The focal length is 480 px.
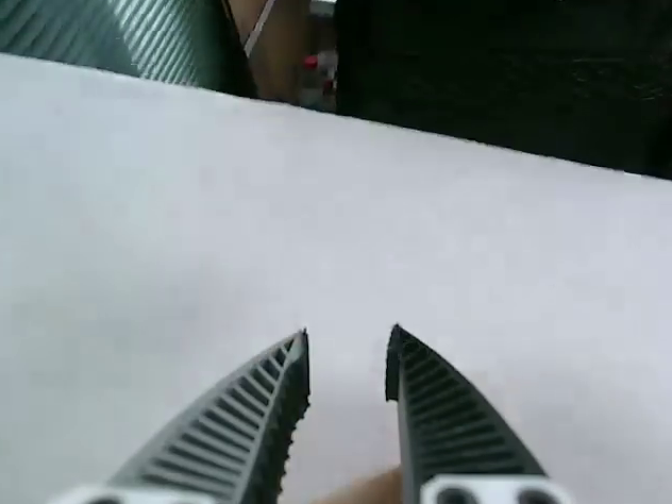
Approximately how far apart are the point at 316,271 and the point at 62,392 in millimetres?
119

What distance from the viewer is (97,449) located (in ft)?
0.644

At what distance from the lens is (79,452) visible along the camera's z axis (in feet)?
0.641

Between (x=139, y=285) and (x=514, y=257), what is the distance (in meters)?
0.176

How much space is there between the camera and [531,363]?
0.222m

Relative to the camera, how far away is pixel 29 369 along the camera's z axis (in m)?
0.203

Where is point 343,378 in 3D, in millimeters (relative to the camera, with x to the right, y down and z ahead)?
(3, 55, 211)

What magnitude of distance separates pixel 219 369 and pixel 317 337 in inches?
1.75

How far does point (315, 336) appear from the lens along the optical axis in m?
0.217

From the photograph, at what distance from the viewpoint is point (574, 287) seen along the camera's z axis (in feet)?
0.763

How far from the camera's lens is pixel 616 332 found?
9.02 inches

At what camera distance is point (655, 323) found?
23.1cm

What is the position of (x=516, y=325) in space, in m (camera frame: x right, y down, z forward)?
(0.083, 0.034, 0.226)

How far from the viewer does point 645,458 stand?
21.4 centimetres

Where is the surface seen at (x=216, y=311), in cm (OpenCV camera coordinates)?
(-5.4, 2.7, 21.7)

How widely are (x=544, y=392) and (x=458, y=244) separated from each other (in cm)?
7.6

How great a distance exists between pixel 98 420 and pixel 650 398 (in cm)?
24.1

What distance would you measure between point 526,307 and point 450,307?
36 mm
